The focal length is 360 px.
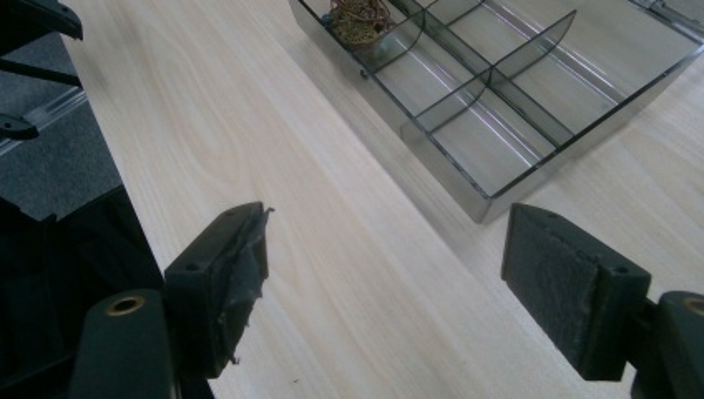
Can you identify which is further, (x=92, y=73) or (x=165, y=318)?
(x=92, y=73)

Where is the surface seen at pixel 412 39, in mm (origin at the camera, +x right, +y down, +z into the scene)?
(39, -102, 229)

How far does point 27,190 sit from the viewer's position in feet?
3.376

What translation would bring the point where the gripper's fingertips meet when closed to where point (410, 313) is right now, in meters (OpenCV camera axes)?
(0.020, 0.049, 0.063)

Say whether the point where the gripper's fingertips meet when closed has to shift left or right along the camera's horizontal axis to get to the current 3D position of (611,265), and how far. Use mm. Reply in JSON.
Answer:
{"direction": "right", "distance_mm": 39}

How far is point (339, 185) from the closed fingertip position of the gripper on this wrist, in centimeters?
9.7

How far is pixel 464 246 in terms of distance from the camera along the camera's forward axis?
0.183 meters

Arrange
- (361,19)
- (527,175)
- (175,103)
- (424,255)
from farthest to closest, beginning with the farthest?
1. (175,103)
2. (361,19)
3. (424,255)
4. (527,175)

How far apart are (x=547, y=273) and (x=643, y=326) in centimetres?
2.1

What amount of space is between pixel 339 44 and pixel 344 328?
145 millimetres

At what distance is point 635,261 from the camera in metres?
0.168

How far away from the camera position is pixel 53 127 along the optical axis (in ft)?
3.595

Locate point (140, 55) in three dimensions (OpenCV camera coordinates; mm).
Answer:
(-164, -111, 278)

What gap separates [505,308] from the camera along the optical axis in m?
0.169

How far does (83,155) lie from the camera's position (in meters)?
1.036

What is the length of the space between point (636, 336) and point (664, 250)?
0.140 metres

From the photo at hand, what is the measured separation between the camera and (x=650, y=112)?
194 mm

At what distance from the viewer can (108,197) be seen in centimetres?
37.3

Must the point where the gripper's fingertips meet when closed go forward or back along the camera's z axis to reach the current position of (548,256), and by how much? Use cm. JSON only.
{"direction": "back", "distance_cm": 3.1}

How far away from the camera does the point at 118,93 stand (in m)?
0.266

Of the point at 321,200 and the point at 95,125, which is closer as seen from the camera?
the point at 321,200

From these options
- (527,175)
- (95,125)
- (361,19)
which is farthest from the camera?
(95,125)

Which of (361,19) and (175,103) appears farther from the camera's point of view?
(175,103)

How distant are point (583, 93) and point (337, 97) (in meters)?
0.143

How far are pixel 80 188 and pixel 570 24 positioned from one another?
1187 millimetres

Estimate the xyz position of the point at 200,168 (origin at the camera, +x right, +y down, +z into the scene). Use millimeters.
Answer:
(-96, -19, 229)

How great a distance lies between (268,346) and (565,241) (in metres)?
0.150
